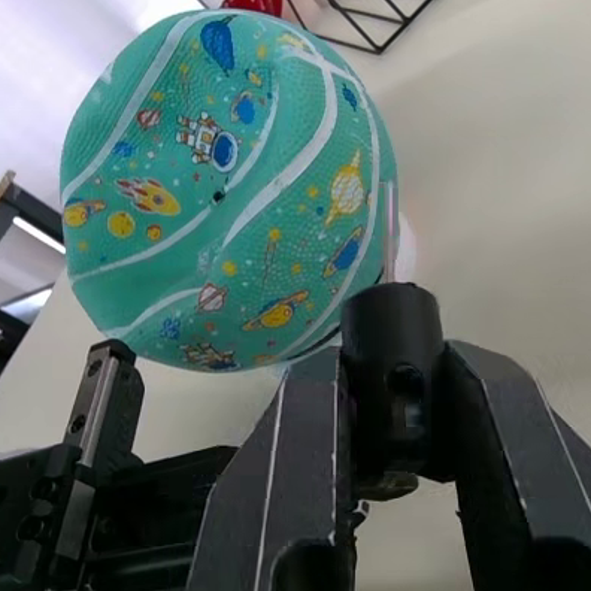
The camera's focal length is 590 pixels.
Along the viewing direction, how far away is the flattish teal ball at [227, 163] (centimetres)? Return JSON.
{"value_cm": 24.5}
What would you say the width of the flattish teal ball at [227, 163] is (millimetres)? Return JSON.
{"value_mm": 149}
